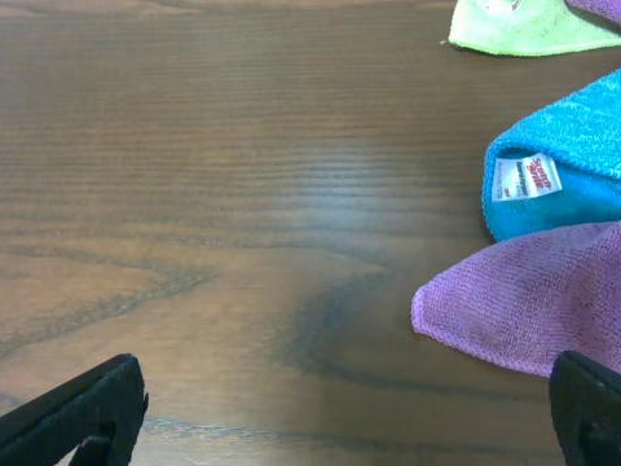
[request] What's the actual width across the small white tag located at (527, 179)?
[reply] 0.018 m.
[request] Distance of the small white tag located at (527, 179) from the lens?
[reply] 0.199 m.
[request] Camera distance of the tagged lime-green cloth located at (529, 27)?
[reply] 0.236 m.
